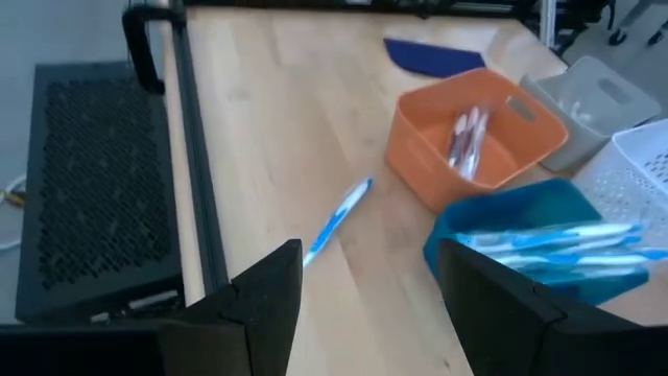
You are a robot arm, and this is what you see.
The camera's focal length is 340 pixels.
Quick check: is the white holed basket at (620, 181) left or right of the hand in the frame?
Right

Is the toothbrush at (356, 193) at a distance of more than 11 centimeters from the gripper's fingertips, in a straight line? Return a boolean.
True

